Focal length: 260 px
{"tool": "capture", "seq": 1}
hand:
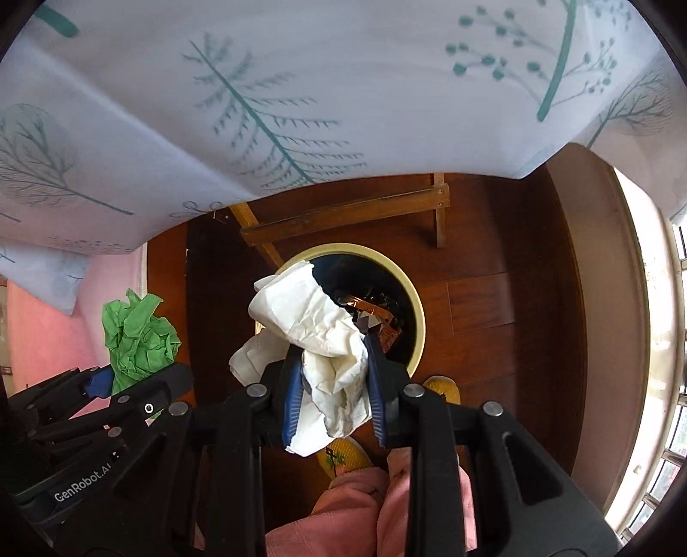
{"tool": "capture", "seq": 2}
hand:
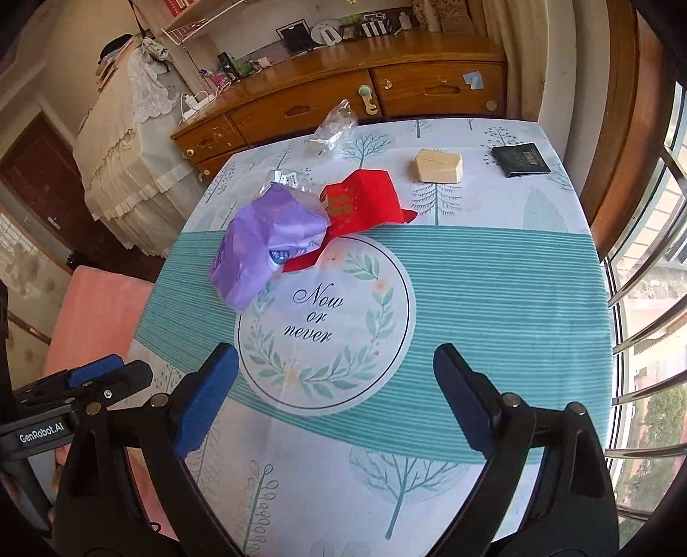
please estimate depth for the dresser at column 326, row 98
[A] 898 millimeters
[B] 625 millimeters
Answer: B
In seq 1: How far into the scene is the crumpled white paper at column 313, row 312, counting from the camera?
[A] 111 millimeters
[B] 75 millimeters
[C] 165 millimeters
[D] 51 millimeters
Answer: A
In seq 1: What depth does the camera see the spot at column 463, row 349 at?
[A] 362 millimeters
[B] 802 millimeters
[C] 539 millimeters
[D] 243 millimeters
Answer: C
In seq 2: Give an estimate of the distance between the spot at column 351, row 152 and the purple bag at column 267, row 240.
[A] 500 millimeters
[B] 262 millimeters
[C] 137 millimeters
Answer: B
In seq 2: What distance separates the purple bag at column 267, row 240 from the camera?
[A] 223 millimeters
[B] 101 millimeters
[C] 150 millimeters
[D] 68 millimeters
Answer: A
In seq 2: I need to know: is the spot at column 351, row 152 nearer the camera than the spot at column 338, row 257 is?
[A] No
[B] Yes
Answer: A
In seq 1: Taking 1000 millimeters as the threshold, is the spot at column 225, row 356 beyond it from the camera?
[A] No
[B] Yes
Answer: A
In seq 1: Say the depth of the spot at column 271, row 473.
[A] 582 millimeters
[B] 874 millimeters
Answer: A
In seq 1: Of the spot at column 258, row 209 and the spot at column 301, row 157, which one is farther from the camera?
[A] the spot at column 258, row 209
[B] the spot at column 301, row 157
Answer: A
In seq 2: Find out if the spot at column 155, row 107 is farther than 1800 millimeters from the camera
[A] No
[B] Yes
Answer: A
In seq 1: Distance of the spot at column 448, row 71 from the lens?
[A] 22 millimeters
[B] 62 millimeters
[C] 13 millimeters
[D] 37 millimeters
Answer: B
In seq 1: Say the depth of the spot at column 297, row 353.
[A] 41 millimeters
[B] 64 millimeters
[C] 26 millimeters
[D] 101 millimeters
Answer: D
